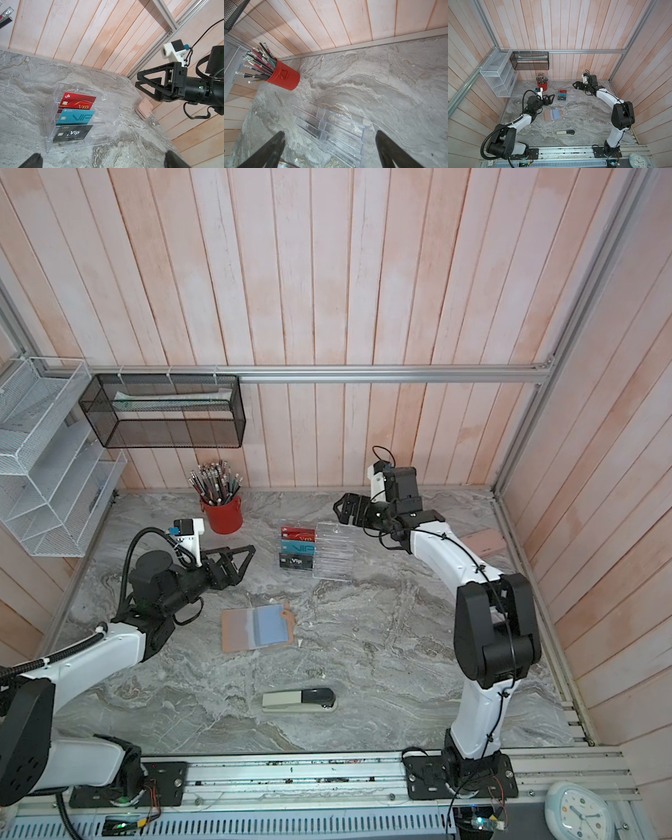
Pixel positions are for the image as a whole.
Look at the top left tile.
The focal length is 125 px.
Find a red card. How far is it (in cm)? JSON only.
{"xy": [76, 100], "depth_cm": 28.6}
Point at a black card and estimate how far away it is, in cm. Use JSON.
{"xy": [71, 133], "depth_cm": 28.4}
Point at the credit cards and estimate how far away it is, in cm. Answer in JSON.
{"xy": [75, 116], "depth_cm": 28.6}
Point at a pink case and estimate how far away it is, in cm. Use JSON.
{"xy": [144, 108], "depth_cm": 60.2}
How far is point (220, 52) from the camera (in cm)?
25.6
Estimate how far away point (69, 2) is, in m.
0.39
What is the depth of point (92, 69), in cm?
59.4
